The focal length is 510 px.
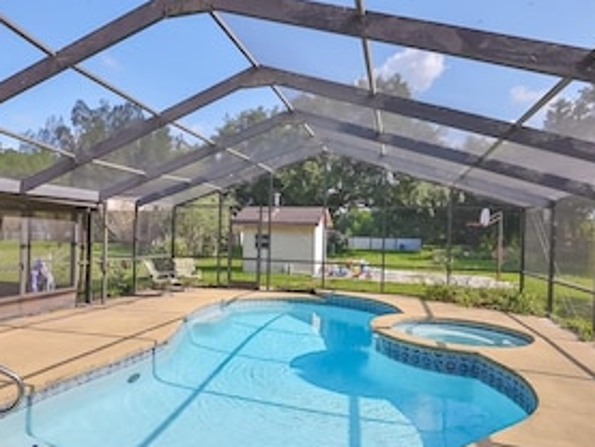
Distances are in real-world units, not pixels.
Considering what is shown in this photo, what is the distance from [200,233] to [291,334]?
28.1 feet

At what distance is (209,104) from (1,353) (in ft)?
15.3

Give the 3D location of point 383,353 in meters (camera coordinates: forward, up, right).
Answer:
(8.46, -2.11, 1.32)

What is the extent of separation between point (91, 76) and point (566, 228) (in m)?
8.90

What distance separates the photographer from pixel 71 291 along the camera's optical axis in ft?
34.3

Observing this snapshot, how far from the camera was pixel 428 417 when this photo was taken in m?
6.01

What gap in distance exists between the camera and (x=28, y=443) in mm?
4258

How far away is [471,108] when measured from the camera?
6.92 meters

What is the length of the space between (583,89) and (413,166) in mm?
7856

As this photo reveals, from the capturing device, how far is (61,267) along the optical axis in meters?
10.3

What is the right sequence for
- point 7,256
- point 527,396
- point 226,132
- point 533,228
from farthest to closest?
1. point 533,228
2. point 226,132
3. point 7,256
4. point 527,396

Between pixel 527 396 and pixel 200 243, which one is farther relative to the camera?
pixel 200 243

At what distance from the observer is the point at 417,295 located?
13.9m

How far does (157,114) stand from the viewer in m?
8.22

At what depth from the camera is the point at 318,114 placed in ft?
31.6

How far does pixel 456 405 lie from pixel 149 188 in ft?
28.0

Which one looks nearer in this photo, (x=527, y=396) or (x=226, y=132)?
(x=527, y=396)

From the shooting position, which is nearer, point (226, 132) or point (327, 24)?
point (327, 24)

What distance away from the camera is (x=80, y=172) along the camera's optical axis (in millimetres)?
9195

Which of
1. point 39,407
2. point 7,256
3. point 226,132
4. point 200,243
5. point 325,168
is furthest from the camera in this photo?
point 325,168

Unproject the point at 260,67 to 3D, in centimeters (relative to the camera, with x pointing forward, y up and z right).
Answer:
(733, 221, -58)

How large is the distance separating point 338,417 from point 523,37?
413cm

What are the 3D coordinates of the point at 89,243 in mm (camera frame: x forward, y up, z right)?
(11256, -467, -4824)
